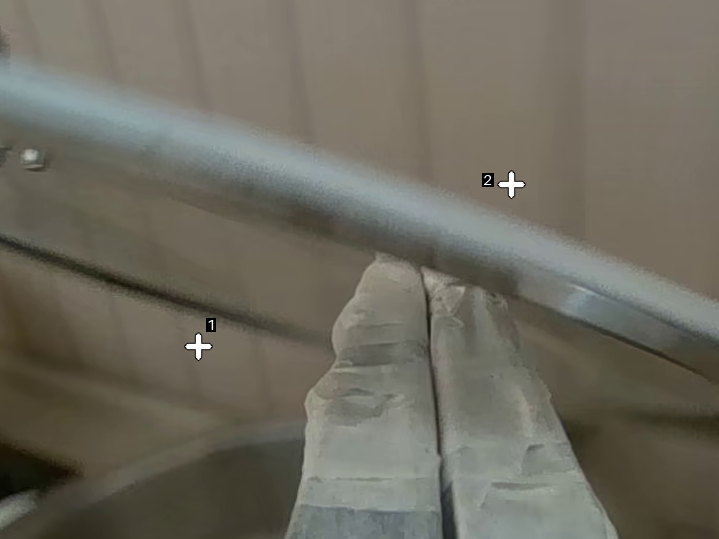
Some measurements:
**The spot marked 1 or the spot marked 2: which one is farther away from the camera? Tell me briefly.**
I'd go with the spot marked 1.

